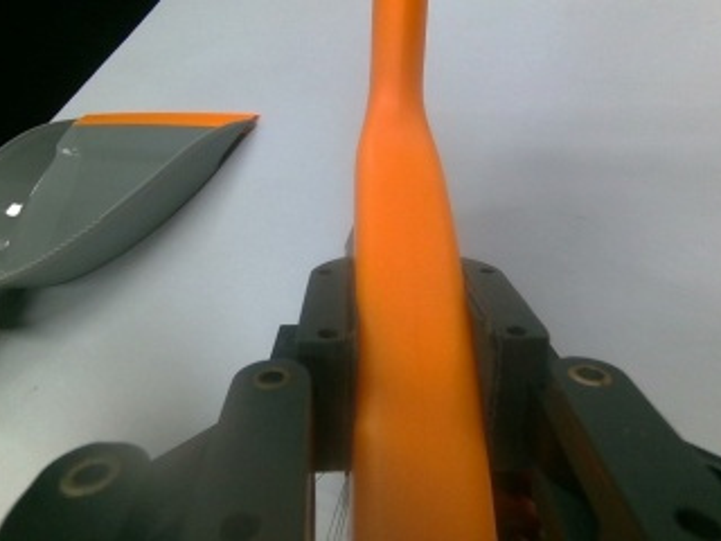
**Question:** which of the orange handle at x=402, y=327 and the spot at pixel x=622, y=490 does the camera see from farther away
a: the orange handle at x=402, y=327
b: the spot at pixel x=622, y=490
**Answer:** a

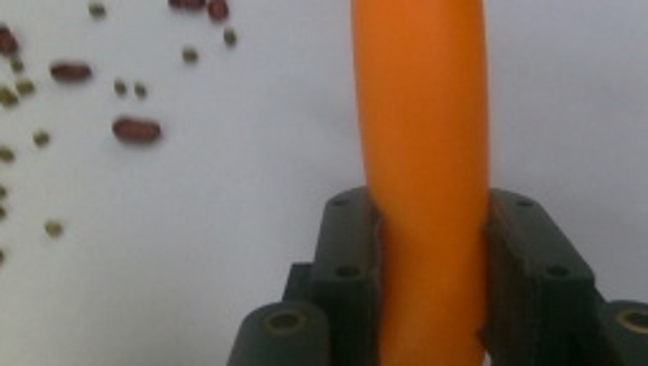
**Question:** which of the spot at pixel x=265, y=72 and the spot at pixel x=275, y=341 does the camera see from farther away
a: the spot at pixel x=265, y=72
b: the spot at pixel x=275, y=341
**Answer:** a

